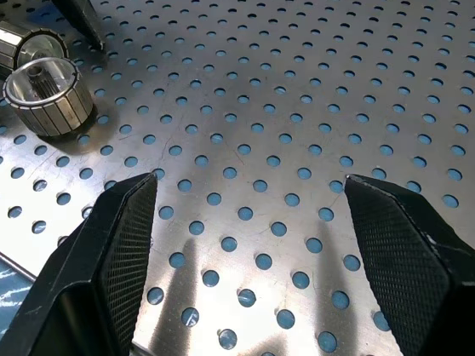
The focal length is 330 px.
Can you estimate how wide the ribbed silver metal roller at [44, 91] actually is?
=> 33 millimeters.
